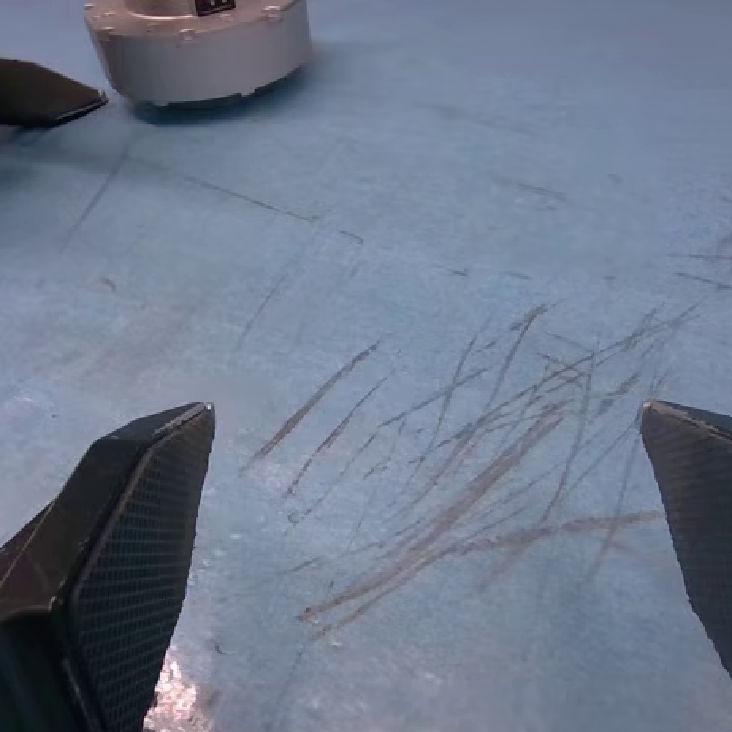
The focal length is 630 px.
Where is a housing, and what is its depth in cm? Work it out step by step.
Location: (197, 37)
Endpoints: (95, 47), (308, 23)
Size in pixels = √((308 − 95)² + (47 − 23)²) = 214 px
Real size ≈ 9.1 cm
Distance = focal length × real size / size in pixels = 630 × 9.1 / 214 = 26.8 cm
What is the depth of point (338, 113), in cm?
26.5
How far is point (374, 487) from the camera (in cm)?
13.9
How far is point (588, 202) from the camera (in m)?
0.21
